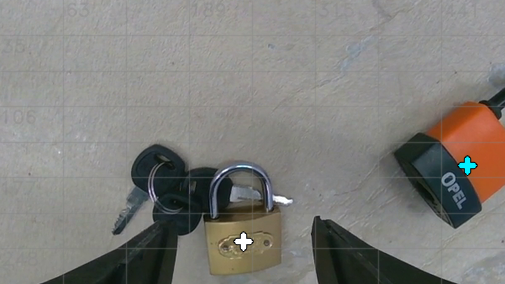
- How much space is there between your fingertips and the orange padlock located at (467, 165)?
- 3.9 inches
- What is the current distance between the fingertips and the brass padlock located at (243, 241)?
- 1.2 inches
